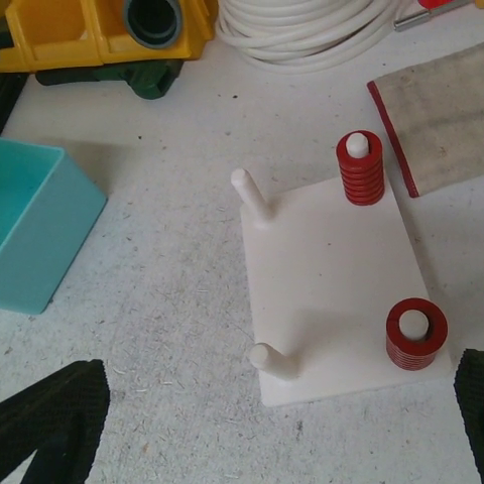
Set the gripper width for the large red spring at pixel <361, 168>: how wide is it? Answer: My estimate is 2.8 cm.
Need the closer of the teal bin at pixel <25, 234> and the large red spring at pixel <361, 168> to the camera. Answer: That's the large red spring.
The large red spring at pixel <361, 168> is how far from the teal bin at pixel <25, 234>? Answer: 26.8 cm or so.
